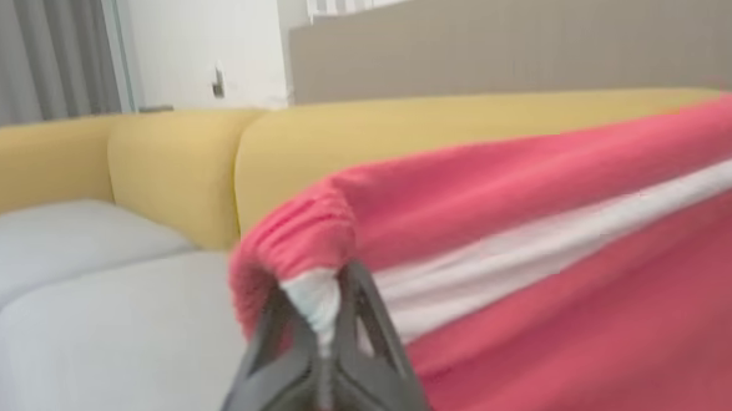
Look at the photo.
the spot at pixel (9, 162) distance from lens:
227 centimeters.
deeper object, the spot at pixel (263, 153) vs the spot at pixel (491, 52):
The spot at pixel (263, 153).
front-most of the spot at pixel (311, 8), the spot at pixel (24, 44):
The spot at pixel (311, 8).
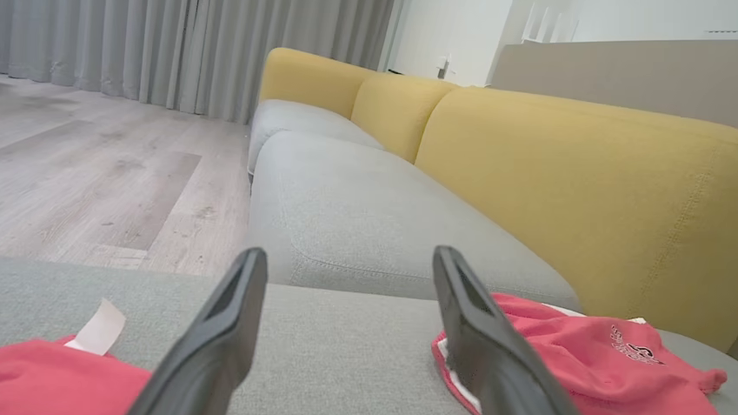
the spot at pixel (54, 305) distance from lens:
30 centimeters.
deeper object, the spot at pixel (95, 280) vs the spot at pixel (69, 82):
The spot at pixel (69, 82).
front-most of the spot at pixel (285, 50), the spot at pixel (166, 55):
The spot at pixel (285, 50).
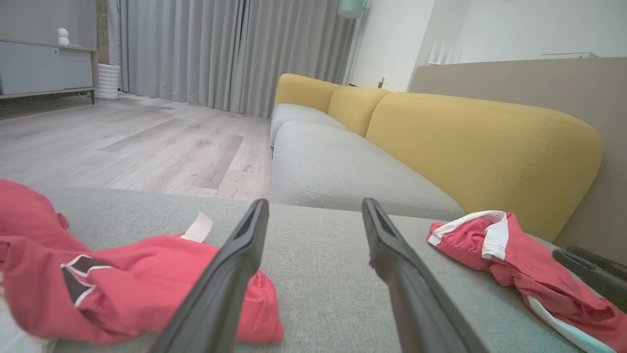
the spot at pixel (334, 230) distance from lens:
36 centimeters.
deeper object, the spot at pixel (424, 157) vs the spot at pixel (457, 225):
The spot at pixel (424, 157).
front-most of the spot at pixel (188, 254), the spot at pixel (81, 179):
The spot at pixel (188, 254).
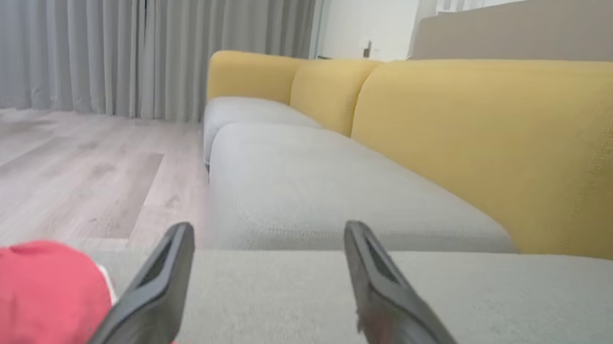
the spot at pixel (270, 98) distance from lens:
283 centimeters.
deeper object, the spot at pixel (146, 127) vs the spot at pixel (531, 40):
The spot at pixel (146, 127).
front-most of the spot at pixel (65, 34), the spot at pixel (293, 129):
The spot at pixel (293, 129).
